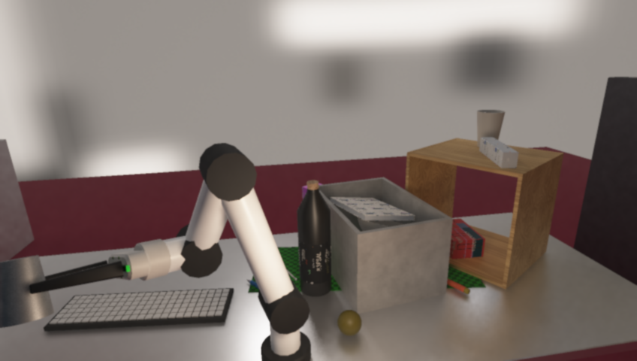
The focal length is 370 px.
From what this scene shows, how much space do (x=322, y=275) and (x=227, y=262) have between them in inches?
14.49

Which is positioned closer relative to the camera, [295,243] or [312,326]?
[312,326]

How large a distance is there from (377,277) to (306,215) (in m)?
0.23

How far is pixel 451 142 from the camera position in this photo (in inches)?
50.65

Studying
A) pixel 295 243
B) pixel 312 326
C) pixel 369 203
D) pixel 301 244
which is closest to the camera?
pixel 312 326

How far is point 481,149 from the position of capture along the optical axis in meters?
1.14

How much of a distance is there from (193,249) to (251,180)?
7.96 inches

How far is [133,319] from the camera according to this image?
36.14 inches

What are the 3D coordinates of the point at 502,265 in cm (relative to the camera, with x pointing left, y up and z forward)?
(-55.0, -25.4, 111.7)

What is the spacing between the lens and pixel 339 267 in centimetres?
103.1

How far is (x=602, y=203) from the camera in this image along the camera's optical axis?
2.15 meters

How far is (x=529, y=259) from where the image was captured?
1111 mm

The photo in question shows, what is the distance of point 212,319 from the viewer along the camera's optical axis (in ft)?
3.01

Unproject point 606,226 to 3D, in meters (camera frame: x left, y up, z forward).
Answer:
(-1.637, -0.263, 2.129)

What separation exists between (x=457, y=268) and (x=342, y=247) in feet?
1.27

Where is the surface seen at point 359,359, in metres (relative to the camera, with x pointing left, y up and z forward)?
(-0.087, -0.381, 0.800)

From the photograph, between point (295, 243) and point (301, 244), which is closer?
point (301, 244)

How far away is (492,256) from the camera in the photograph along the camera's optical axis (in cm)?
116.9

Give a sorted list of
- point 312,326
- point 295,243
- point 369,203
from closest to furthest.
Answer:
point 312,326, point 369,203, point 295,243

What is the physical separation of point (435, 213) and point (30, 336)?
1.04 m

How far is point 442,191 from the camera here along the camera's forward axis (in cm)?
134.6

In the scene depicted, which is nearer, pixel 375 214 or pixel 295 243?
pixel 375 214

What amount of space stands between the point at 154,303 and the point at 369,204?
2.144ft
